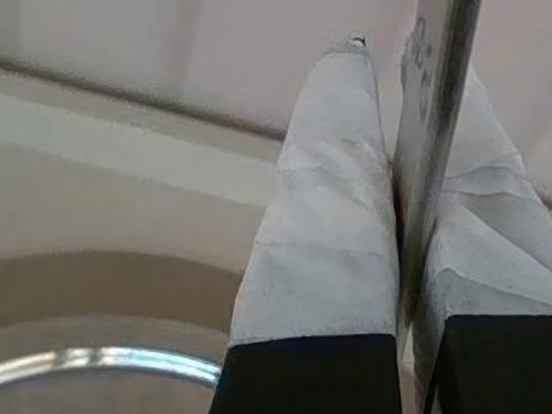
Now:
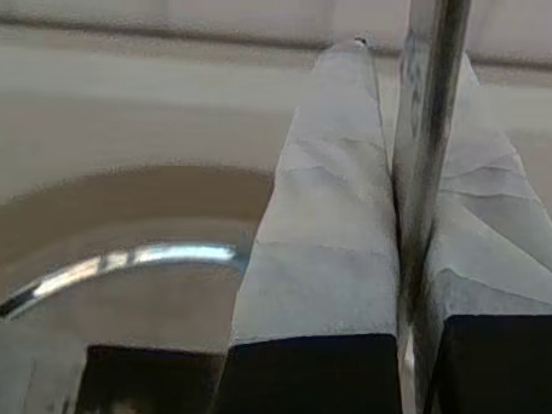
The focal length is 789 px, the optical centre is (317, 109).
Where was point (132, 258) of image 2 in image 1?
[94, 358]
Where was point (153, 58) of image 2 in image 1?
[156, 133]
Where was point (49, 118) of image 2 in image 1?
[30, 179]
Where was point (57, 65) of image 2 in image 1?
[50, 123]
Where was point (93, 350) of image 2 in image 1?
out of view
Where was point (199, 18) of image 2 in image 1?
[213, 98]
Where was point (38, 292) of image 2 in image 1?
out of view
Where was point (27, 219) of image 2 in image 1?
out of view
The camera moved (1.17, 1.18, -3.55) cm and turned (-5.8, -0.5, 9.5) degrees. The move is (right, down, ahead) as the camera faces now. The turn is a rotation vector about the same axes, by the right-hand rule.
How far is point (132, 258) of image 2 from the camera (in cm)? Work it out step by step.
Match in image 1: (94, 358)
Lens distortion: small
Corrected for the turn = (94, 358) rotated by (5.8, 0.5, -9.5) degrees = (144, 304)
Parallax in y = 304 - 258 = 46 px
Pixels from centre = 304 - 109 = 195 px
Depth = (focal length * move down - pixels from centre * move ahead) / parallax = (789 * 1.18 - 195 * (-3.55)) / 46 = (931.02 - (-692.25)) / 46 = 1623.27 / 46 = 35.3 cm
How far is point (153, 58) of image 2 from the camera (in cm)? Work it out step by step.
Match in image 1: (156, 133)
Lens distortion: small
Corrected for the turn = (156, 133) rotated by (5.8, 0.5, -9.5) degrees = (163, 79)
Parallax in y = 79 - 58 = 21 px
Pixels from centre = 79 - 109 = -30 px
Depth = (focal length * move down - pixels from centre * move ahead) / parallax = (789 * 1.18 - (-30) * (-3.55)) / 21 = (931.02 - 106.5) / 21 = 824.52 / 21 = 39.3 cm
